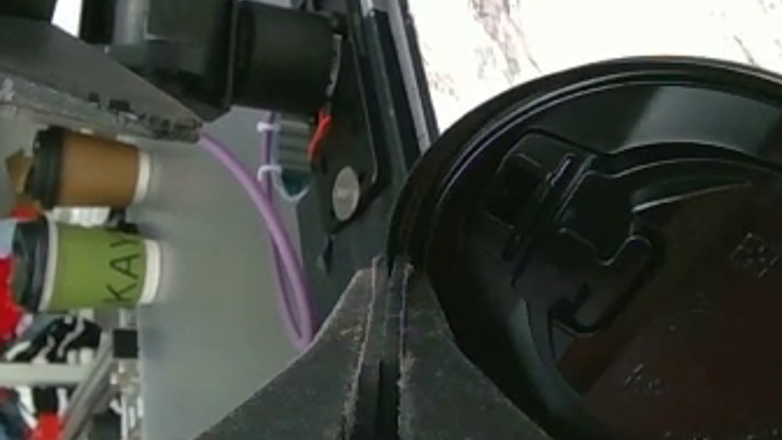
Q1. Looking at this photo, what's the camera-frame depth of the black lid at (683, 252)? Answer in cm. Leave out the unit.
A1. 17.0

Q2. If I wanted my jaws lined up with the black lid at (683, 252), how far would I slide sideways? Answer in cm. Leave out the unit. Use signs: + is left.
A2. -5.3

